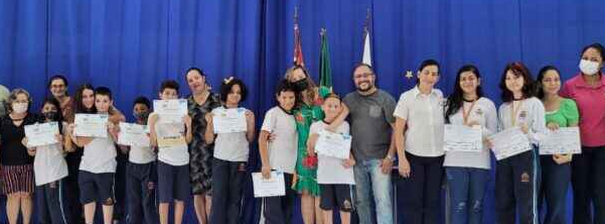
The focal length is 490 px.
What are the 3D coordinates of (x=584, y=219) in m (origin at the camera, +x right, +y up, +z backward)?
(1.88, -0.72, -3.36)

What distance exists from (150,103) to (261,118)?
1060 mm

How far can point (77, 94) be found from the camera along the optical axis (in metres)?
4.12

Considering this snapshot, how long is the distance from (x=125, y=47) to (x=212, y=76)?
943 mm

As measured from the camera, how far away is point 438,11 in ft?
13.9

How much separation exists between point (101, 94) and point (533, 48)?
358cm

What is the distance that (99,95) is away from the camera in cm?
398

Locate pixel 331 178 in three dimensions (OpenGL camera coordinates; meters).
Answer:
(0.20, -0.47, -3.47)

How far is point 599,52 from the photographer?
332 cm

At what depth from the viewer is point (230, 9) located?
4.50 meters

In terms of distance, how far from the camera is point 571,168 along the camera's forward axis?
11.0ft

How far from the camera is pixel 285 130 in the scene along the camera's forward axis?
361 cm

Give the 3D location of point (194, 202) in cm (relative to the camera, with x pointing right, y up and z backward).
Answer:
(-89, -75, -402)

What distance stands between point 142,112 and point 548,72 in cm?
312

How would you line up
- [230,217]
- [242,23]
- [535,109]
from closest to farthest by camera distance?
[535,109], [230,217], [242,23]

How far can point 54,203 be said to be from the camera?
404 cm

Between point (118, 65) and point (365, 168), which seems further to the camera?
point (118, 65)

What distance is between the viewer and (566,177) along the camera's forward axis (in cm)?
326

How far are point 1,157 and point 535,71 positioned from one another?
4581 mm

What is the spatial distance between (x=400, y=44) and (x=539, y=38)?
1.11 metres

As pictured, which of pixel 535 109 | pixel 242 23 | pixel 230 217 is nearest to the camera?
pixel 535 109

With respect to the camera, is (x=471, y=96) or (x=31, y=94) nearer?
(x=471, y=96)

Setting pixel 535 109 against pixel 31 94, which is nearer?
pixel 535 109
